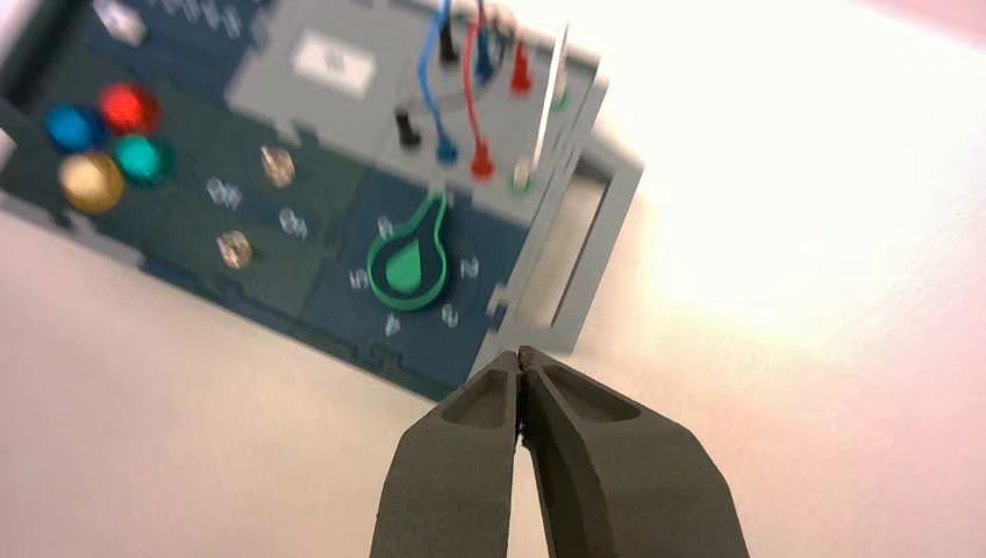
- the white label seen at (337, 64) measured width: 0.03 m.
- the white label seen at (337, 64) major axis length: 0.05 m.
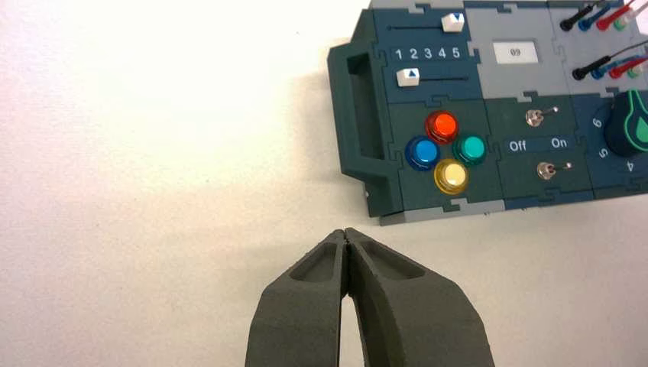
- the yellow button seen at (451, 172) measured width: 0.03 m.
